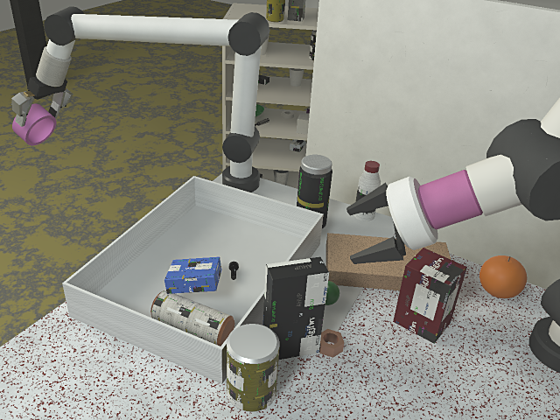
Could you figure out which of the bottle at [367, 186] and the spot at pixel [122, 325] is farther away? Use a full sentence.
Comparing how far the bottle at [367, 186] and the spot at pixel [122, 325] are from the camera, the farther is the bottle at [367, 186].
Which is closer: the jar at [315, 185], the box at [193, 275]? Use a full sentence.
Of the jar at [315, 185] and the box at [193, 275], the lower depth value goes to the box.
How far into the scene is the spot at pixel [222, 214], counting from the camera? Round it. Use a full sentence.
The picture puts the spot at pixel [222, 214] at a depth of 123 cm.
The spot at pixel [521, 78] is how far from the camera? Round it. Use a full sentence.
The picture puts the spot at pixel [521, 78] at a depth of 126 cm.
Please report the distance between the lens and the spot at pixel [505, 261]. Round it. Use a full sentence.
Along the camera's viewing axis, the spot at pixel [505, 261] is 103 cm out.
